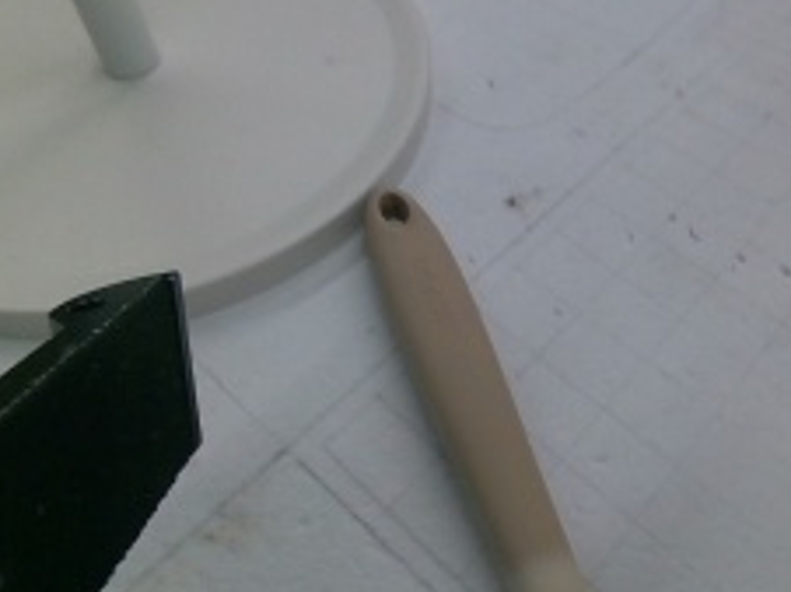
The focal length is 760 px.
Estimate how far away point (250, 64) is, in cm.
26.7
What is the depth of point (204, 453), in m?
0.193
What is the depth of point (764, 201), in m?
0.256
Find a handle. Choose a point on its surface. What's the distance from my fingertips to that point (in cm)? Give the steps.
Where the fingertips would meet: pixel (544, 313), depth ≈ 11.4 cm
Handle: pixel (432, 303), depth ≈ 20.8 cm
Forward = object depth - fingertip depth = 20.8 - 11.4 = 9.4 cm
Right of the fingertips ≈ -2.3 cm
Down from the fingertips ≈ 0.3 cm
Total distance = sqrt(forward^2 + right^2 + down^2) = sqrt(9.4^2 + (-2.3)^2 + 0.3^2) = 9.7 cm
